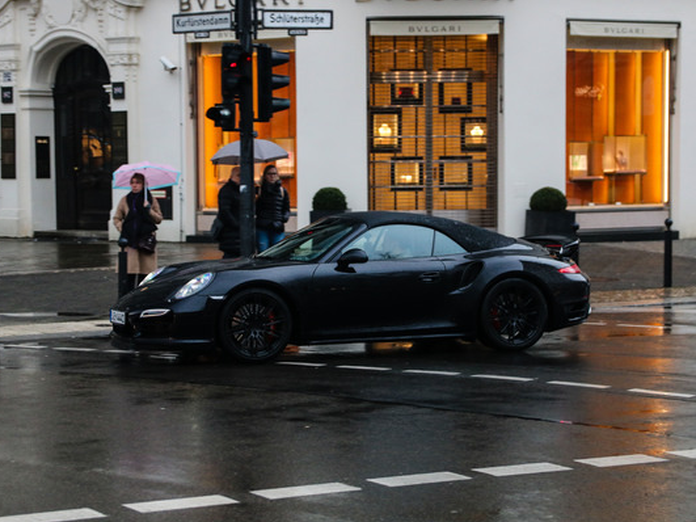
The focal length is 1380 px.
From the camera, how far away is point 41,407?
9834 mm

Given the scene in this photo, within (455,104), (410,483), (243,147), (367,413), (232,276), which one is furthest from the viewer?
(455,104)

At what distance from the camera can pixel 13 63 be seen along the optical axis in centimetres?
2830

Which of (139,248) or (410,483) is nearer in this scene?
(410,483)

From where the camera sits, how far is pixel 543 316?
514 inches

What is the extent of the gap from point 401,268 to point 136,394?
3157 millimetres

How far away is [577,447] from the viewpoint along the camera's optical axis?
8273 millimetres

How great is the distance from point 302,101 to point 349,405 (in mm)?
16410

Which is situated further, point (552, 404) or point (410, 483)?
point (552, 404)

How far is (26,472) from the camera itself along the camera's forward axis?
757 centimetres

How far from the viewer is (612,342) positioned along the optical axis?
44.6ft

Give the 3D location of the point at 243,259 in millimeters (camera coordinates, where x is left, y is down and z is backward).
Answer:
(996, -19, -13140)

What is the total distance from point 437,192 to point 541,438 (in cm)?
1755

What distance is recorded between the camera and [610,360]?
12297 mm

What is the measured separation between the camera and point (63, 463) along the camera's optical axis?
7.81 m

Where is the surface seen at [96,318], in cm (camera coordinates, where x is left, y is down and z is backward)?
(294, 67, -1615)

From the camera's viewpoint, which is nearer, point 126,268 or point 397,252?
point 397,252

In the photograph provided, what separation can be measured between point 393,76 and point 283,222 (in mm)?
7589

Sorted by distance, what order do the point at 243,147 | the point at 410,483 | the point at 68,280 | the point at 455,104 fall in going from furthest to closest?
1. the point at 455,104
2. the point at 68,280
3. the point at 243,147
4. the point at 410,483

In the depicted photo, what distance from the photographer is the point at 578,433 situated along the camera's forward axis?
344 inches

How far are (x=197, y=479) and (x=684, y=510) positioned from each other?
100.0 inches

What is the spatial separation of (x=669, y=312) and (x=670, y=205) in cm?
1081

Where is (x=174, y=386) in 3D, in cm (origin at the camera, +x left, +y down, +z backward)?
(136, 98, -1087)
